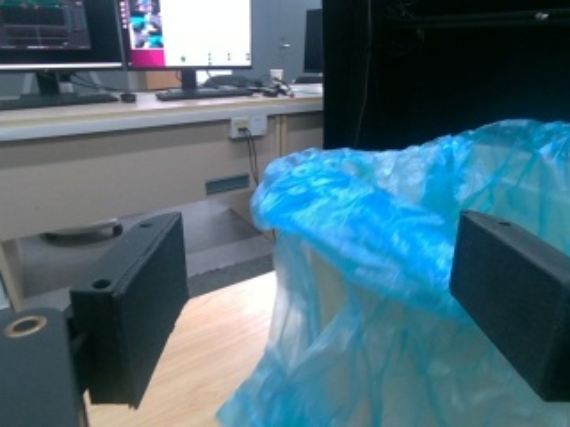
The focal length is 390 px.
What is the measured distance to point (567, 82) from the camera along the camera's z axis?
1093 mm

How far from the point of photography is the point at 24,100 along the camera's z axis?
1459mm

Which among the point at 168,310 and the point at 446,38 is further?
the point at 446,38

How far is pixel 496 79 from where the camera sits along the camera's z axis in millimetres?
1265

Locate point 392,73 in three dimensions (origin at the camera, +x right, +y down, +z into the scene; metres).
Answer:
(0.429, -0.557, 1.538)

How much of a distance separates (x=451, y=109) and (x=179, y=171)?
1080 mm

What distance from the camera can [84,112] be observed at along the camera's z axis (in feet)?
4.40

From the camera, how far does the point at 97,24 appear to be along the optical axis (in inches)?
60.79

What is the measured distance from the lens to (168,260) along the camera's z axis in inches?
3.45

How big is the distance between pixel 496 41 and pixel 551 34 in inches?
6.59

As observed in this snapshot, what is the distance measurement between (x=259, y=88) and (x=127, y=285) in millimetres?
1896

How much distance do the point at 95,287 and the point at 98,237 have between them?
212.8 centimetres

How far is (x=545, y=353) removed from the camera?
0.07 meters

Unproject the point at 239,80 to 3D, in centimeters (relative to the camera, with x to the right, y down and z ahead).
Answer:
(-23.8, -69.5, 201.2)

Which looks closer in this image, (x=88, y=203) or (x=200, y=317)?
(x=200, y=317)

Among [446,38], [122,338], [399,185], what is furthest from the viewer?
[446,38]

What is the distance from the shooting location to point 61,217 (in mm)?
1394

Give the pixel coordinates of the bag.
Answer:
(401, 241)
